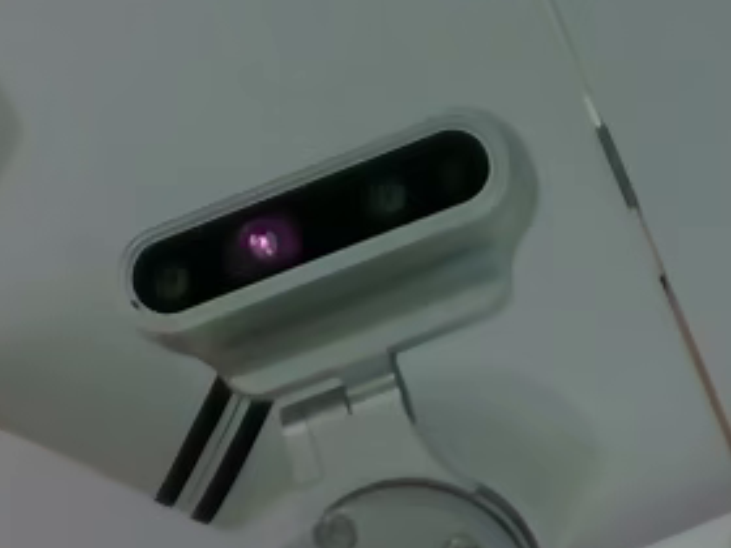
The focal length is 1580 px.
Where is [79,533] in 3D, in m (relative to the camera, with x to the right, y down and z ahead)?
(-0.141, 0.128, 0.802)

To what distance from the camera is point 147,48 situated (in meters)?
0.731

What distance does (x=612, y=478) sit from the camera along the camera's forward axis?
79.2 cm

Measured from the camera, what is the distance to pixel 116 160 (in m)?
0.747

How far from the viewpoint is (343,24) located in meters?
0.726

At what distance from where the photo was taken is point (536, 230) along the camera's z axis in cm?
75.5

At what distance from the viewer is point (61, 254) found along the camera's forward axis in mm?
761

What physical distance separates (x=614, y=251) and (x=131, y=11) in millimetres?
255

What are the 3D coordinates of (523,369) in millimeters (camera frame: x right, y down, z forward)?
(77, 47, 773)

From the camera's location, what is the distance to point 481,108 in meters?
0.739

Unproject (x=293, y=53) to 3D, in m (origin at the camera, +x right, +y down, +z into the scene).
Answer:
(-0.033, -0.102, 0.730)

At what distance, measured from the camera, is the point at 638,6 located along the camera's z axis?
0.723 meters

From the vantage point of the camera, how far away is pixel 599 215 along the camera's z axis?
0.753m
